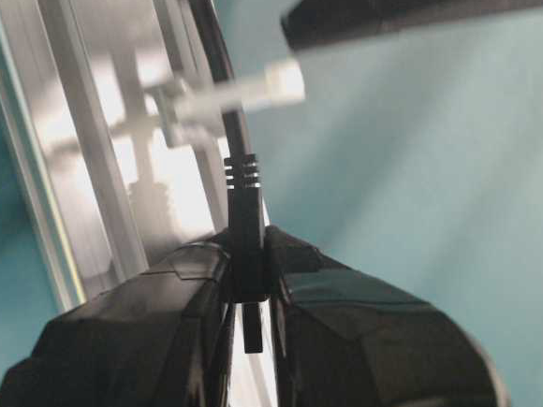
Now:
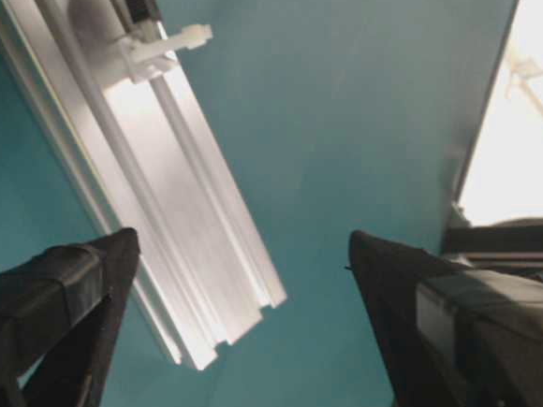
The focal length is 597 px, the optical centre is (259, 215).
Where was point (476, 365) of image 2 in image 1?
on the gripper
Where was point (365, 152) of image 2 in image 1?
out of view
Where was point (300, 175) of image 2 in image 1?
out of view
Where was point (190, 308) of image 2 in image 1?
out of view
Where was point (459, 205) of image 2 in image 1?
out of view
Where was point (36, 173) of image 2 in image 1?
out of view
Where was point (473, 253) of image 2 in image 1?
out of view
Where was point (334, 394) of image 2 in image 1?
out of view
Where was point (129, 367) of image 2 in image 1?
out of view
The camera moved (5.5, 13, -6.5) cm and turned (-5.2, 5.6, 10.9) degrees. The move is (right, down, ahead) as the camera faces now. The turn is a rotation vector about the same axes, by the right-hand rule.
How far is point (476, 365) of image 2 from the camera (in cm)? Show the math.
Same point in image 1: it moves with the camera, so can't triangulate
Estimated depth ≈ 9.0 cm
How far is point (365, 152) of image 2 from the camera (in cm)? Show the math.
Same point in image 1: out of view, so can't triangulate
Estimated depth ≈ 38.0 cm
